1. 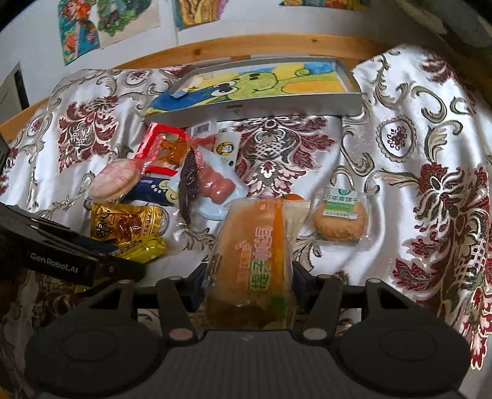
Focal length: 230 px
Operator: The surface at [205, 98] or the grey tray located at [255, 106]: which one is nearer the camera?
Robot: grey tray located at [255, 106]
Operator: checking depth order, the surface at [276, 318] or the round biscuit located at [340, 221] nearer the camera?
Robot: surface at [276, 318]
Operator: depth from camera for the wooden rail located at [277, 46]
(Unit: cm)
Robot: 41.9
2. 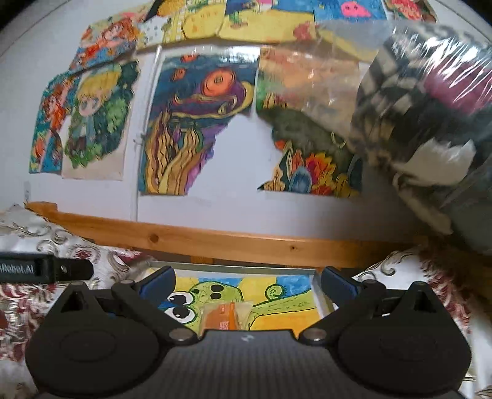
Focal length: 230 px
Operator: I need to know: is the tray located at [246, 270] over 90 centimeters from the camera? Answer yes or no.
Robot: no
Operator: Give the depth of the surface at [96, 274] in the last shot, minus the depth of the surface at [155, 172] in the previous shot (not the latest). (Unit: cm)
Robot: 4.5
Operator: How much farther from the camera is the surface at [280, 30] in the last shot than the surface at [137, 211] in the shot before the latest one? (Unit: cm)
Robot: 18.8
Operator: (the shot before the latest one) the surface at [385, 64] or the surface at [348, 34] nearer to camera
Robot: surface at [385, 64]
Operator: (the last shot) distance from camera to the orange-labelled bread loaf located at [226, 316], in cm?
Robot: 27.1
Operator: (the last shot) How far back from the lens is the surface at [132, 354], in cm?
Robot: 4.3
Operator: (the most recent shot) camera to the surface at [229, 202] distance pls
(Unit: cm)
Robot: 50.5
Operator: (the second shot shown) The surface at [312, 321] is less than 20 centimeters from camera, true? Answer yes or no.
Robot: no
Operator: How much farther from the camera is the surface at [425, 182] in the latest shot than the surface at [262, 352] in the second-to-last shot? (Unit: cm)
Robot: 19.4
